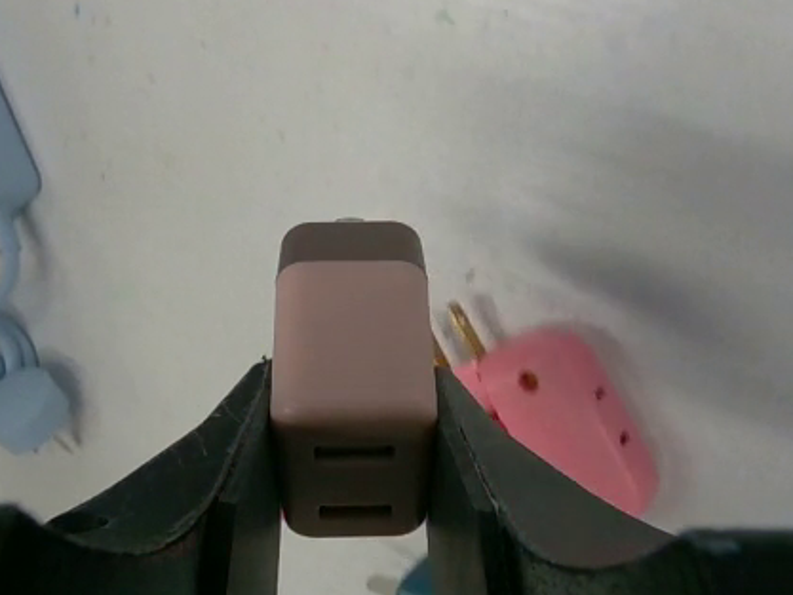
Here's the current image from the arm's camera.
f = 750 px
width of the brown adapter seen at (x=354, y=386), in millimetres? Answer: Close to 25 millimetres.
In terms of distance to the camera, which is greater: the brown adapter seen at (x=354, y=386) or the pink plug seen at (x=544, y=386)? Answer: The pink plug sits farther back.
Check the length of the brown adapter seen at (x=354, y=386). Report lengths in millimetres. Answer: I'd say 55 millimetres.
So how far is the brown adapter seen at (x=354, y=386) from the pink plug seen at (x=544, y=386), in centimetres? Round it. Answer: Straight line: 9 centimetres.
